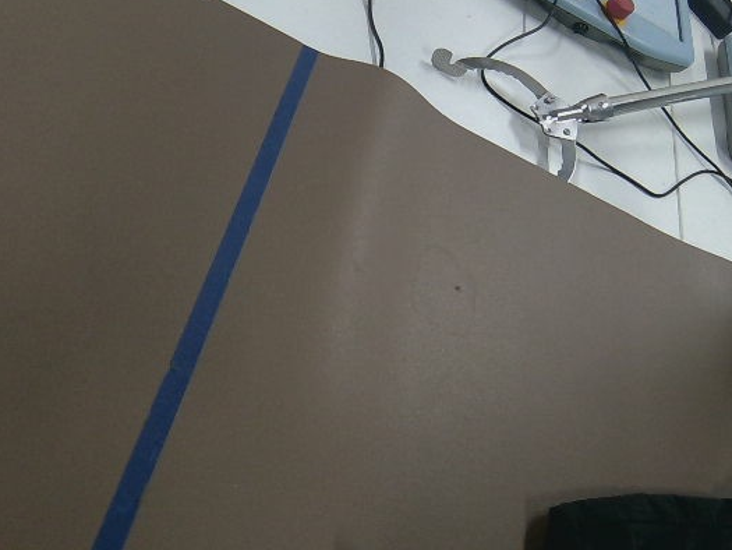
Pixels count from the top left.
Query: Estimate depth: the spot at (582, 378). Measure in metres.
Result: 0.363
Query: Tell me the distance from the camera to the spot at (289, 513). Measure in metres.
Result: 0.266
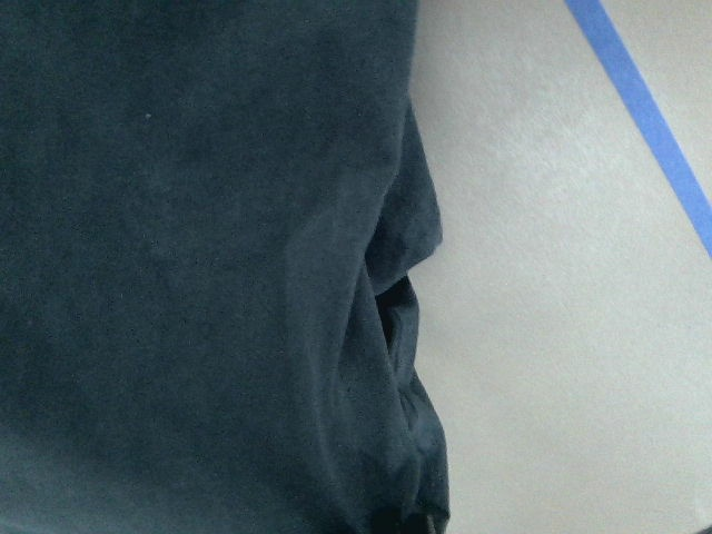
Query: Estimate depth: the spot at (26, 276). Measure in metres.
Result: 0.148
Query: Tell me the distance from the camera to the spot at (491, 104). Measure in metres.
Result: 0.198
